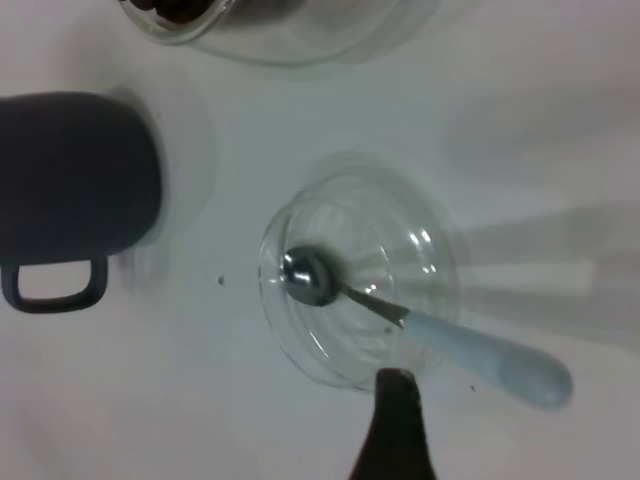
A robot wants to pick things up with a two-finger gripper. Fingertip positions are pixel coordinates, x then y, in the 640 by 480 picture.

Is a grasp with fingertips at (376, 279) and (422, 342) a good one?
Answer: No

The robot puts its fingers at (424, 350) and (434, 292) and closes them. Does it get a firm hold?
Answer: Yes

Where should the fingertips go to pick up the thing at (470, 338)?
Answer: [[394, 345], [404, 273]]

